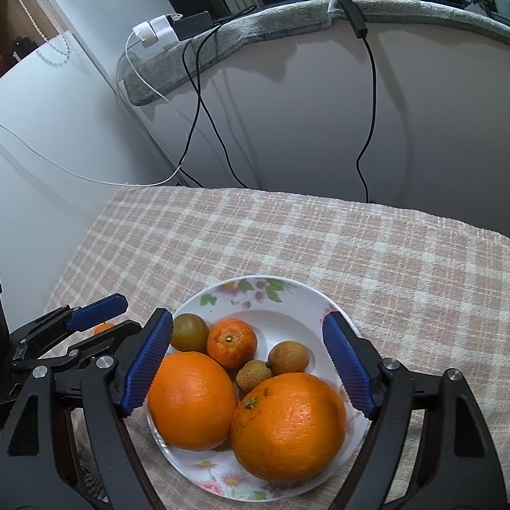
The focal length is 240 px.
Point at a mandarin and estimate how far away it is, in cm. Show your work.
Position in the image: (232, 342)
Edge pixels: (207, 339), (256, 349)
Span in pixels = √((256 - 207)² + (349 - 339)²) = 50 px
Physical span ≈ 3.7 cm
Depth = focal length · physical span / span in pixels = 240 · 3.7 / 50 = 17.8 cm
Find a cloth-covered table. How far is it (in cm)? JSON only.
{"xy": [402, 257], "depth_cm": 18.5}
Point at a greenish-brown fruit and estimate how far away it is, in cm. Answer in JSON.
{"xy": [189, 332], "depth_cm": 17.3}
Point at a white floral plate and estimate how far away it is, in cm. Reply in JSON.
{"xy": [284, 286], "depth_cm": 18.2}
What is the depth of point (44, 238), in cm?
36.0
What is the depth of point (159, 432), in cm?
12.5
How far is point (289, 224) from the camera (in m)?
0.252
